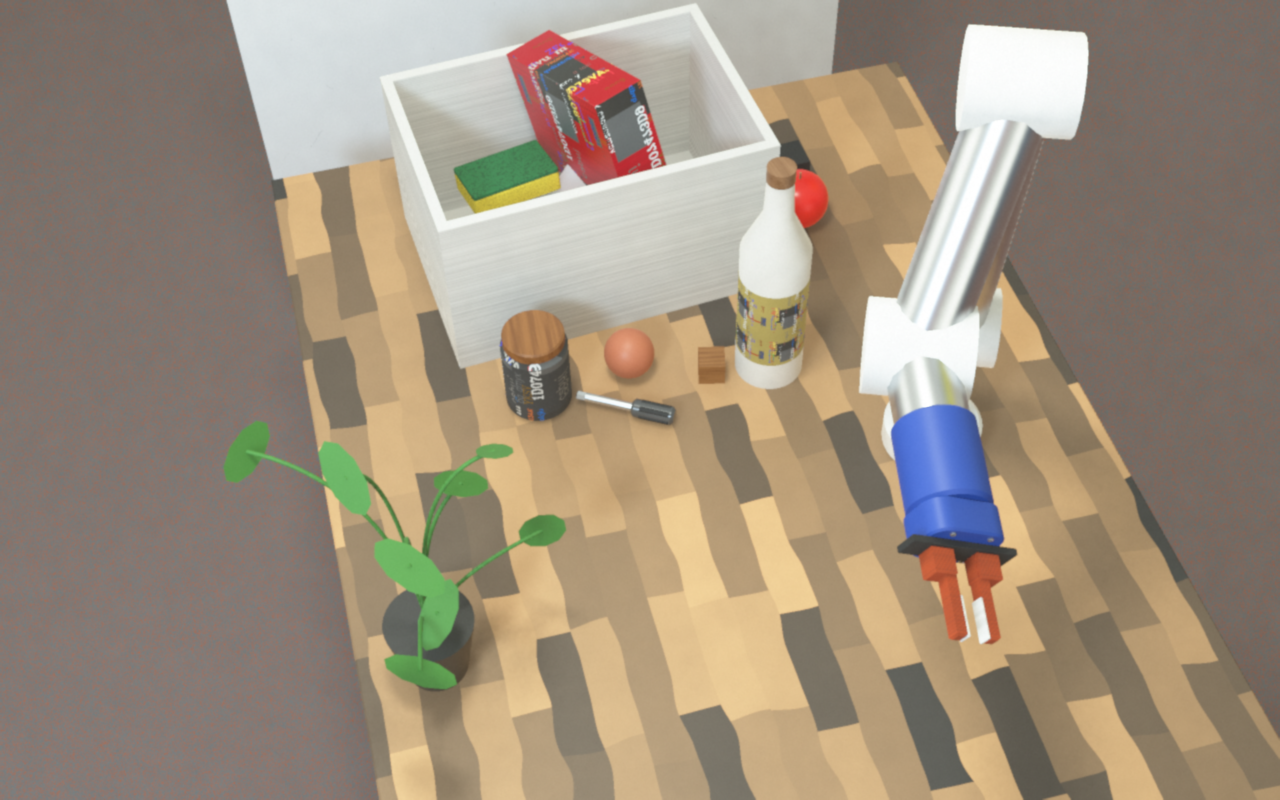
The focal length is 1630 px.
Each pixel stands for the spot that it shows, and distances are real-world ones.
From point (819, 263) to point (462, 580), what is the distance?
65.4 cm

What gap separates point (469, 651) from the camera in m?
1.568

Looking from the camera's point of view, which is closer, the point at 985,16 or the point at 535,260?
the point at 535,260

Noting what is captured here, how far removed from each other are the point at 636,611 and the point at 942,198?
1.904 ft

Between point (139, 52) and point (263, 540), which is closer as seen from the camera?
point (263, 540)

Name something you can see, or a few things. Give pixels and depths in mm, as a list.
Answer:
- bottle [773,286]: 1690 mm
- cube [711,365]: 1805 mm

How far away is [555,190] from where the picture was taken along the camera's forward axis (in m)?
1.864

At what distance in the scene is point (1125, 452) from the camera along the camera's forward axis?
8.378 feet

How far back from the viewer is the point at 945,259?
4.155ft

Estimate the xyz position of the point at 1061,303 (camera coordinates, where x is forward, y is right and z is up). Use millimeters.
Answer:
(2752, 714, 163)

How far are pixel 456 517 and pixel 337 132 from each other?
32.96 inches

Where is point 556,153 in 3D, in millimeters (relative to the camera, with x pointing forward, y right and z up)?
(1895, -97, 287)

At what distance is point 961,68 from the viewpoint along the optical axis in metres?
1.273

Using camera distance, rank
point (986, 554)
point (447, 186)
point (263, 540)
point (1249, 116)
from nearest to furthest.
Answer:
point (986, 554), point (447, 186), point (263, 540), point (1249, 116)

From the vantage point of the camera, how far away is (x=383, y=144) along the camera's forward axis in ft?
7.797

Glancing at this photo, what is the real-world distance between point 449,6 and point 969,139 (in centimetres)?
115.5

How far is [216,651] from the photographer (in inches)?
92.78

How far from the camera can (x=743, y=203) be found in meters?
1.799
